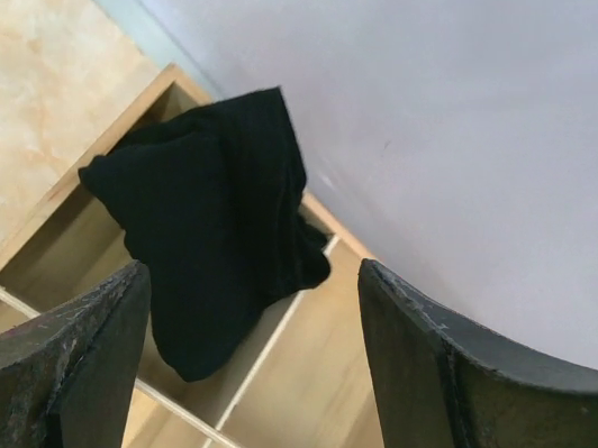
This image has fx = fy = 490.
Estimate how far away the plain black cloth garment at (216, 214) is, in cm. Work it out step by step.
Real size ≈ 9.2 cm
Edges: (173, 119), (261, 312)
Size in pixels = √((261 - 173)² + (312 - 119)²) = 212 px
Distance from the camera = focal length · real size / size in pixels = 490 · 9.2 / 212 = 21.3 cm
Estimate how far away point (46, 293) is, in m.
0.219
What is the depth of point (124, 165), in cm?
18.1
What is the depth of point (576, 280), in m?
0.223
